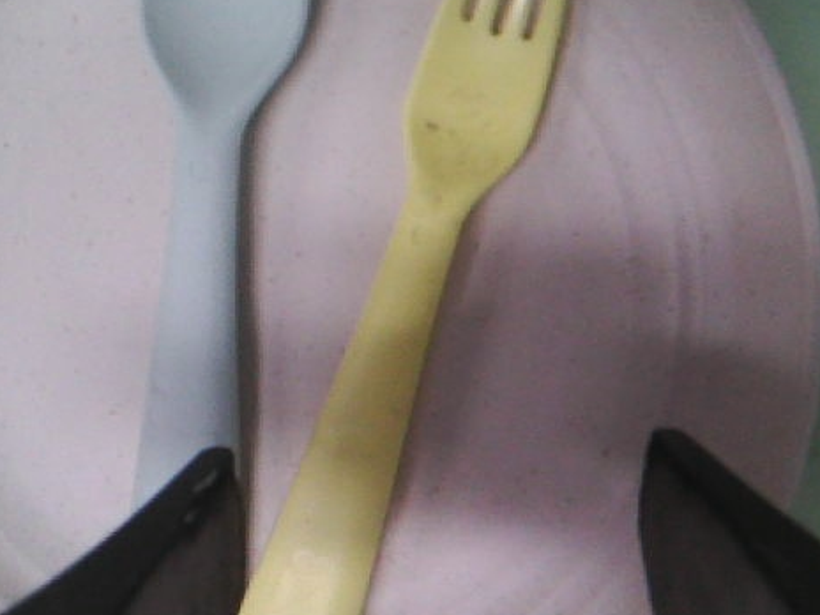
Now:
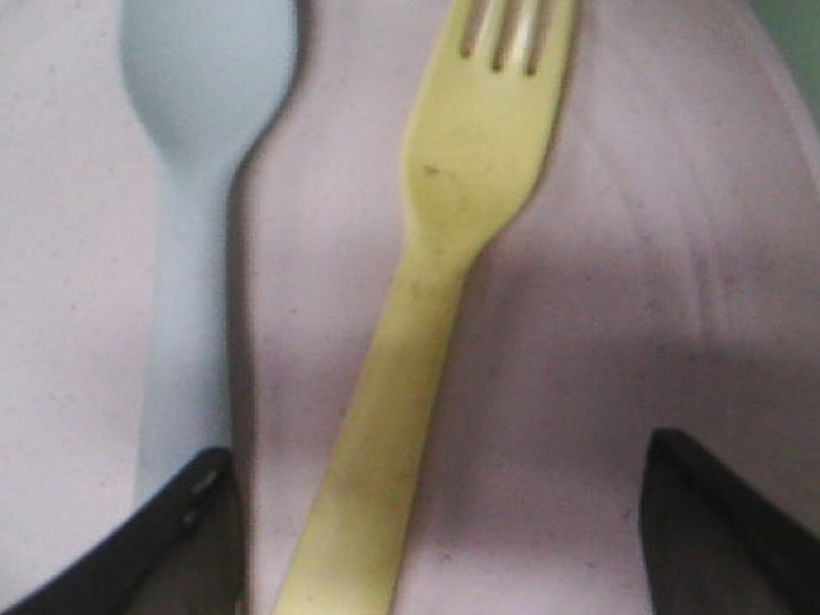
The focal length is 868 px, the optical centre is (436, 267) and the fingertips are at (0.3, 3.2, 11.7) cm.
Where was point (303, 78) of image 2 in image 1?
[314, 35]
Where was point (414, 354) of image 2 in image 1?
[410, 296]
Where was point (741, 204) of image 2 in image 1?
[719, 167]
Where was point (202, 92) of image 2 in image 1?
[219, 42]
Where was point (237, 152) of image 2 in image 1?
[251, 100]
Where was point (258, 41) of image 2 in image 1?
out of view
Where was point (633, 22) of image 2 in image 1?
out of view
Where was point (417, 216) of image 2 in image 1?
[419, 167]
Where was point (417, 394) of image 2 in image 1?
[411, 338]
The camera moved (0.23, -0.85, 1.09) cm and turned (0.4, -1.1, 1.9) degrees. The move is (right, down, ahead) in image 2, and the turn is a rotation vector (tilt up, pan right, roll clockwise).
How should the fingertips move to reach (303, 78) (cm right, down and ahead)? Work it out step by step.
Same point in image 1: (314, 35)
Lens distortion: small
With the camera's turn undone = (314, 35) rotated by (-0.4, 1.1, -1.9) degrees = (324, 46)
Parallax in y = 46 - 78 = -32 px
Pixels from centre = 46 - 267 = -221 px
Depth = (focal length * move down - pixels from centre * move ahead) / parallax = (868 * (-0.85) - (-221) * 1.09) / (-32) = (-737.8 - (-240.89)) / (-32) = -496.91 / (-32) = 15.5 cm
Right of the camera = (x - centre x) * depth / focal length = (303 - 436) * 15.5 / 868 = -2.4 cm
Down from the camera = (y - centre y) * depth / focal length = (78 - 267) * 15.5 / 868 = -3.4 cm
Offset = (right, down, depth) - fingertips = (-2.4, -3.4, 15.5) - (0.3, 3.2, 11.7) = (-2.7, -6.6, 3.8) cm
If I closed now, would that point be between the fingertips? no
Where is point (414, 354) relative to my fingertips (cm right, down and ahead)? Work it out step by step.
Same point in image 1: (410, 296)
Lens distortion: small
With the camera's turn undone = (410, 296) rotated by (-0.4, 1.1, -1.9) degrees = (428, 303)
Parallax in y = 303 - 354 = -51 px
Pixels from centre = 303 - 267 = 36 px
Depth = (focal length * move down - pixels from centre * move ahead) / parallax = (868 * (-0.85) - 36 * 1.09) / (-51) = (-737.8 - 39.24) / (-51) = -777.04 / (-51) = 15.2 cm
Right of the camera = (x - centre x) * depth / focal length = (414 - 436) * 15.2 / 868 = -0.4 cm
Down from the camera = (y - centre y) * depth / focal length = (354 - 267) * 15.2 / 868 = 1.5 cm
Offset = (right, down, depth) - fingertips = (-0.4, 1.5, 15.2) - (0.3, 3.2, 11.7) = (-0.7, -1.7, 3.5) cm
If I closed now, would that point be between the fingertips? no
